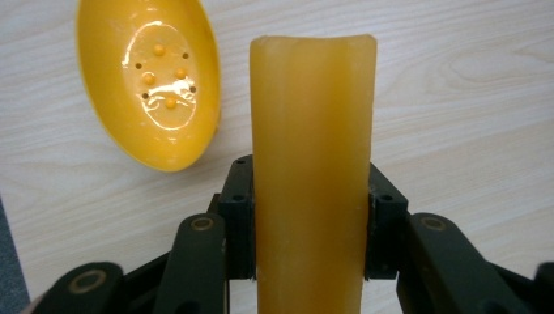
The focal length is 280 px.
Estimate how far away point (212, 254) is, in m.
0.061
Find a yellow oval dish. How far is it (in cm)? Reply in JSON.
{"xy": [146, 47], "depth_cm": 18.9}
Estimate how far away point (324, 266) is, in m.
0.079
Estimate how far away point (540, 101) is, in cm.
27.1
